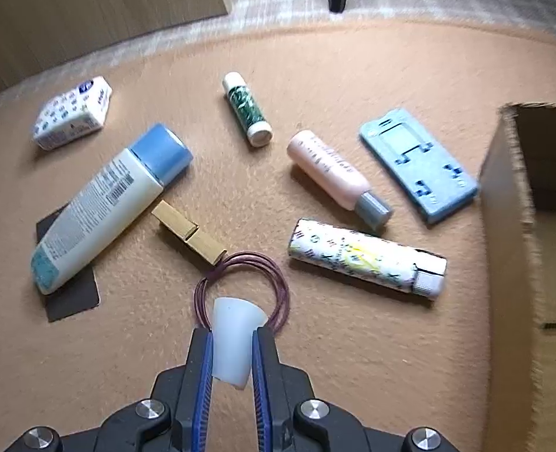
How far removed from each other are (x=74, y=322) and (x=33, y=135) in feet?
0.627

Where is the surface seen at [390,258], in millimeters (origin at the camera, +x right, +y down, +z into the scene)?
(56, 15, 173)

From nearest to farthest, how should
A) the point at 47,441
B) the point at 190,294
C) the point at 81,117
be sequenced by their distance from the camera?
the point at 47,441, the point at 190,294, the point at 81,117

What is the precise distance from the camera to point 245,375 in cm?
11.6

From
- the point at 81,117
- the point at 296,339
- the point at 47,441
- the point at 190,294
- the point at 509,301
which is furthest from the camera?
the point at 81,117

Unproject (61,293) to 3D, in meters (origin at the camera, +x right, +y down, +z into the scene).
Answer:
(-0.152, 0.047, 0.221)

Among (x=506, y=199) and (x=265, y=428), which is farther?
(x=506, y=199)

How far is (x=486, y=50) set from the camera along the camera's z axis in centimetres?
23.4

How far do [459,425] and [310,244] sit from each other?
120 millimetres

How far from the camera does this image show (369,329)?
170 mm

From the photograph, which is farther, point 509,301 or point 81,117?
point 81,117

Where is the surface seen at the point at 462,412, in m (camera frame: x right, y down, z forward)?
(0.091, 0.086, 0.141)

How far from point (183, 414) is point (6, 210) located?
1.072 ft

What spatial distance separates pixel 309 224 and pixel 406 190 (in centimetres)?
6.0

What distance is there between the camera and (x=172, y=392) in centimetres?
7.9

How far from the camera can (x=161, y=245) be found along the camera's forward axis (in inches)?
8.62

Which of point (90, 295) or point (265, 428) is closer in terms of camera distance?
point (265, 428)

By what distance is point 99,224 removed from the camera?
0.690ft

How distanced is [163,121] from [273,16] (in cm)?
15.3

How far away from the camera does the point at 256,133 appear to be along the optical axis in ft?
0.737

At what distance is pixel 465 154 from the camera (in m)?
0.200

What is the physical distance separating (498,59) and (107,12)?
0.393 metres

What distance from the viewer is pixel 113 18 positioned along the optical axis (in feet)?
1.101
